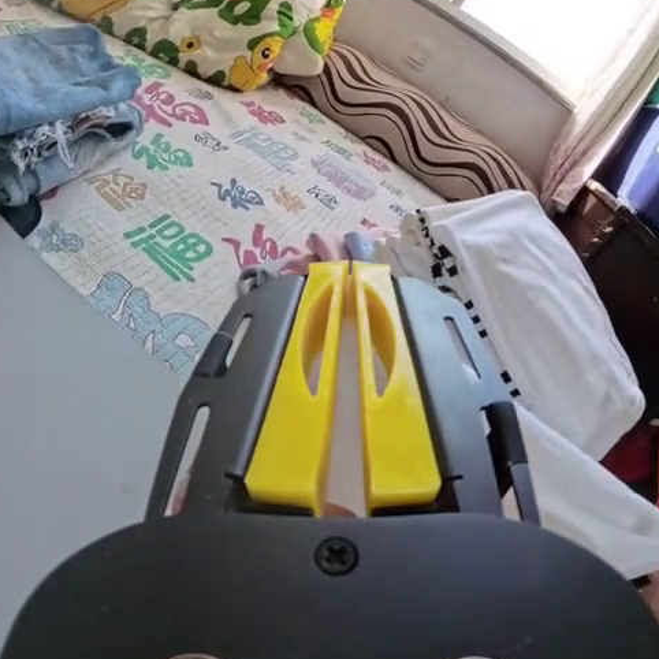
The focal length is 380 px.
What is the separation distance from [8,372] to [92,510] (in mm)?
158

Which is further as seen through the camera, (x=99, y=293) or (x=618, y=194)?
(x=618, y=194)

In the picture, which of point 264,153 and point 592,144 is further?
point 592,144

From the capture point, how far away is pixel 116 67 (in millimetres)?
473

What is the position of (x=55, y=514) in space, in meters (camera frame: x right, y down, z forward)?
(-0.229, 0.168, 0.263)

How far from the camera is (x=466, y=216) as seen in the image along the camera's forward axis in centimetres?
44.8

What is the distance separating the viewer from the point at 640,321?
1013 mm

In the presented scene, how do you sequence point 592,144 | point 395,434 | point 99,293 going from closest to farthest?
point 395,434 → point 99,293 → point 592,144

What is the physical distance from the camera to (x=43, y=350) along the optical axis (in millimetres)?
340

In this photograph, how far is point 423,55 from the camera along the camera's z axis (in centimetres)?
139.8

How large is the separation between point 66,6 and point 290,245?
1.216 m

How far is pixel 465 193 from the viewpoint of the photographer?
1.280 meters

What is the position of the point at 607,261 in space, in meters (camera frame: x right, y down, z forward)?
(0.835, -0.169, 0.956)

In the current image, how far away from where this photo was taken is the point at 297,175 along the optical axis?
0.847 m

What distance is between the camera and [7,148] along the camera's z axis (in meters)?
0.320

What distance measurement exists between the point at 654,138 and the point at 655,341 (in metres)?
0.696

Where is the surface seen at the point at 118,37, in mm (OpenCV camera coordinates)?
(-700, -888, 875)

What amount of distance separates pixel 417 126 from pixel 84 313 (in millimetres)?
1296

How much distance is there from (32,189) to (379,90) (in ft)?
4.203

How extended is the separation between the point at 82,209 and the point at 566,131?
1.706 metres

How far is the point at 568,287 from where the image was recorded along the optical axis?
1.609 ft

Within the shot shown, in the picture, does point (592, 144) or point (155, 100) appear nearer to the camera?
point (155, 100)

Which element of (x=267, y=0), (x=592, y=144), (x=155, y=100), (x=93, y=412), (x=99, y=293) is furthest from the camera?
(x=592, y=144)
